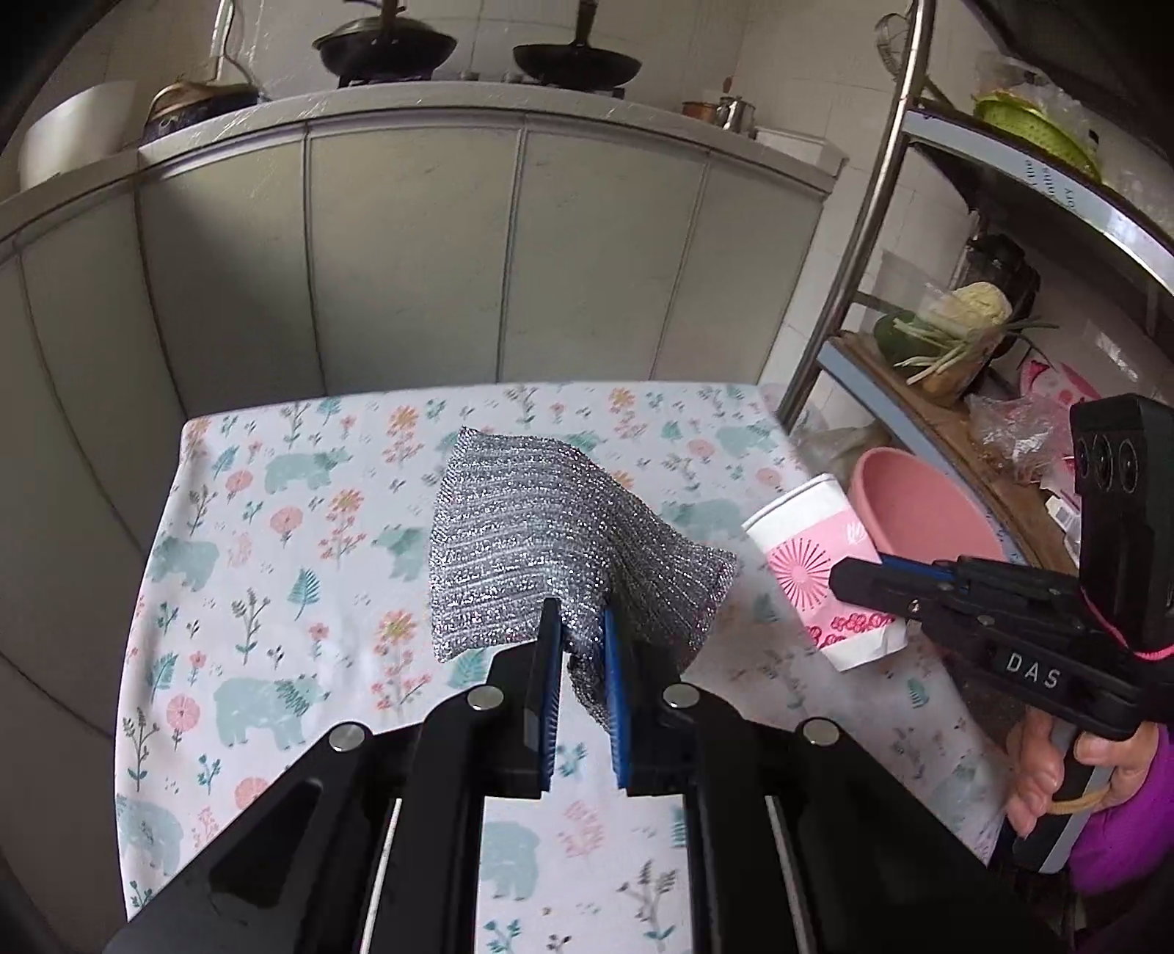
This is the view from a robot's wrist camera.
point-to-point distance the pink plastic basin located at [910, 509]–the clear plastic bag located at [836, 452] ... 0.193m
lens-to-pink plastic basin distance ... 0.432m
